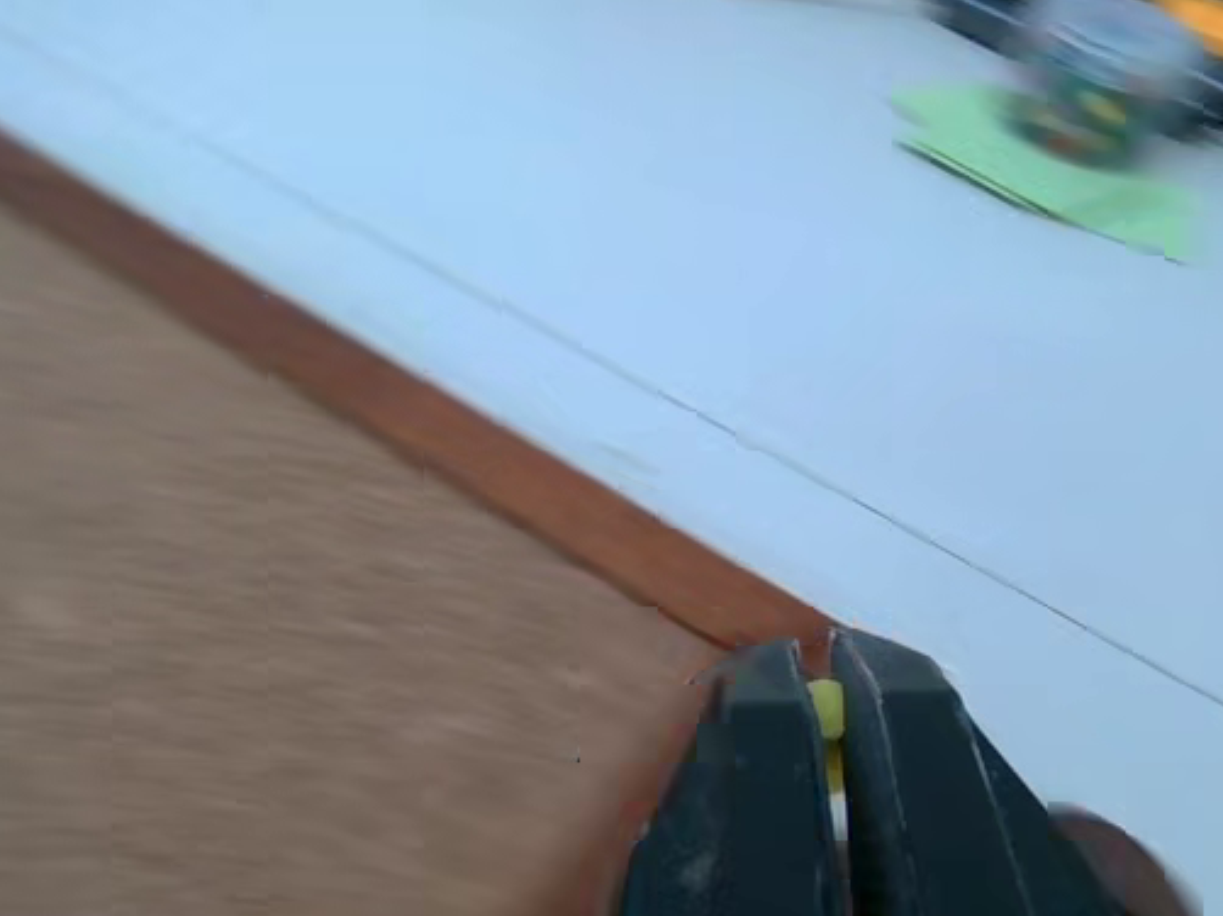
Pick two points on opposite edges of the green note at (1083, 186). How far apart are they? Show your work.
True span ~ 12.2 cm
Opposite edges: (905, 94), (1186, 240)
Span in the image = sqrt((1186 - 905)**2 + (240 - 94)**2) = 317 px
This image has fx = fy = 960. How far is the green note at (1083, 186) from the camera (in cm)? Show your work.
Distance from the camera = focal length * true span / span in the image = 960 * 12.2 / 317 = 36.9 cm
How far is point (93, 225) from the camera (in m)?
0.222
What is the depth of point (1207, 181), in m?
0.380
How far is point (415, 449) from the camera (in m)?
0.191
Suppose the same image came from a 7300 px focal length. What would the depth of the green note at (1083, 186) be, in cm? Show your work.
Distance from the camera = focal length * true span / span in the image = 7300 * 12.2 / 317 = 280.9 cm
